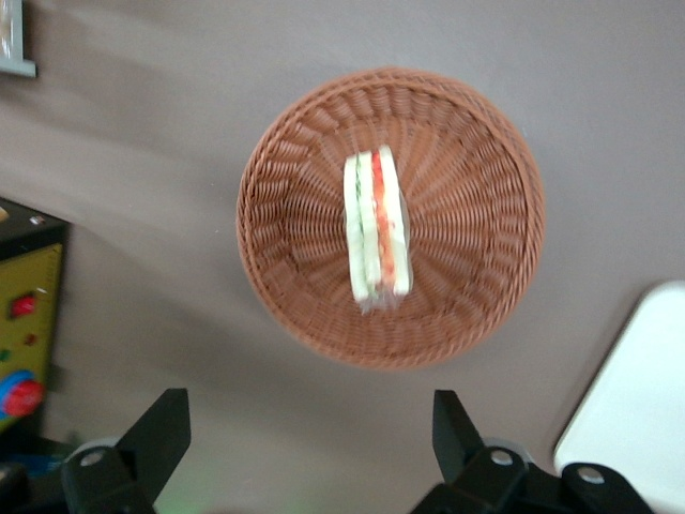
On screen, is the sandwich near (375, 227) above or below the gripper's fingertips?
Above
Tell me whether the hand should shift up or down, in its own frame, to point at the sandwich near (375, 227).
Up
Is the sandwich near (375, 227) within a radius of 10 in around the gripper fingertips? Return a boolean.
True
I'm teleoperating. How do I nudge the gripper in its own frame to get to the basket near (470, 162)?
5.4 in right; 4.3 in up; 10.6 in forward
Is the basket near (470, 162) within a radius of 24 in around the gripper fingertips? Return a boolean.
True
